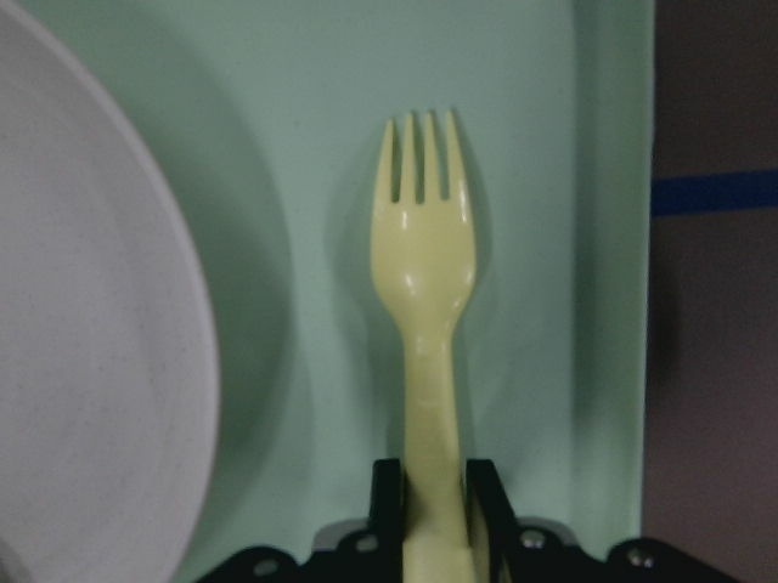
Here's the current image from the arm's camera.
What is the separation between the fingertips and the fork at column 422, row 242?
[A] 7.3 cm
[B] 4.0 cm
[A]
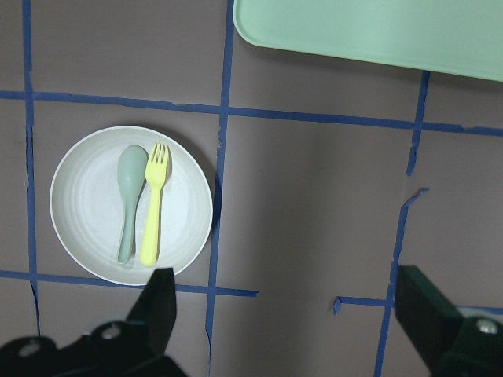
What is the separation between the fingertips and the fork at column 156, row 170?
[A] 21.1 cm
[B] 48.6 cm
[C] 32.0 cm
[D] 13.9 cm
[C]
